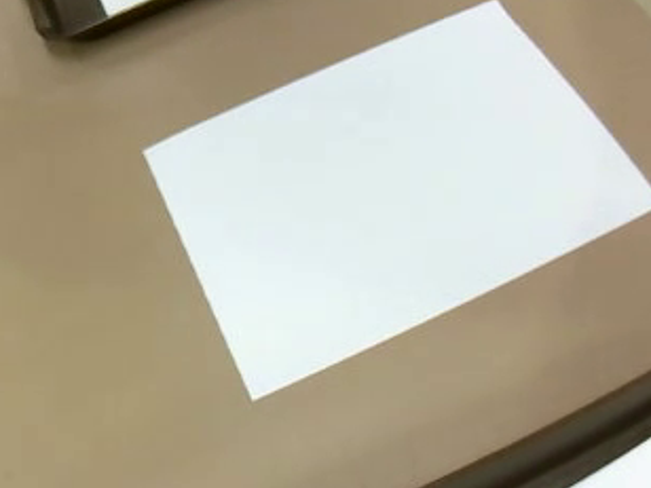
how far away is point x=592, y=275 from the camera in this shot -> Approximately 45.6 centimetres.
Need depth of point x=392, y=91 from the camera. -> Approximately 54.0 centimetres.
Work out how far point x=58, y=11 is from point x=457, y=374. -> Approximately 45.8 centimetres.
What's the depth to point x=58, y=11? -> Approximately 62.2 centimetres.
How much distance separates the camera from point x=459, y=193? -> Approximately 49.4 centimetres.
